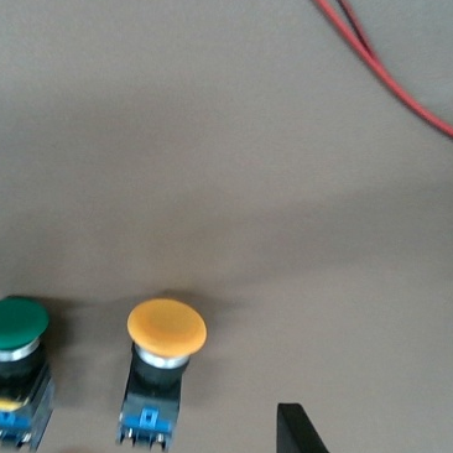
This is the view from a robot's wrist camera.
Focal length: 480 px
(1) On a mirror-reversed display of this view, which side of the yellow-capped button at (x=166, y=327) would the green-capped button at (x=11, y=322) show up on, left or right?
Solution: right
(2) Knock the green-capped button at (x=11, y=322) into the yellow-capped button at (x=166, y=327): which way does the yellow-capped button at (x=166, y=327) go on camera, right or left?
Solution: right
